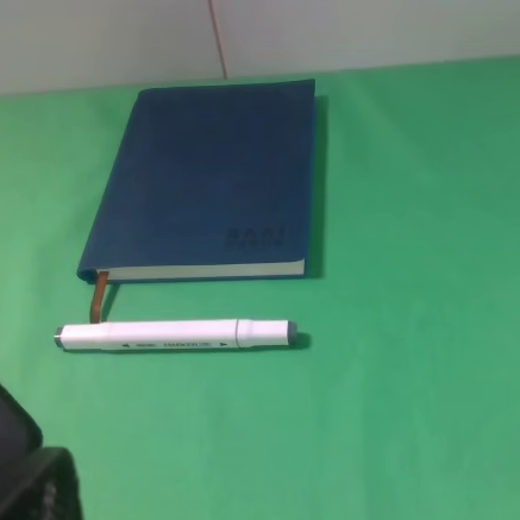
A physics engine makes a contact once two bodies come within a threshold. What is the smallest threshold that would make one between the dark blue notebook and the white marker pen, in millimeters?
48

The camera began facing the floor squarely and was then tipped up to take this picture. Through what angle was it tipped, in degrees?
46

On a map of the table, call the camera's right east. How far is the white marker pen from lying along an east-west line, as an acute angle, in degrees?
8

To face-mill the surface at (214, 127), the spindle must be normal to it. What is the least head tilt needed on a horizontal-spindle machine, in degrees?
89

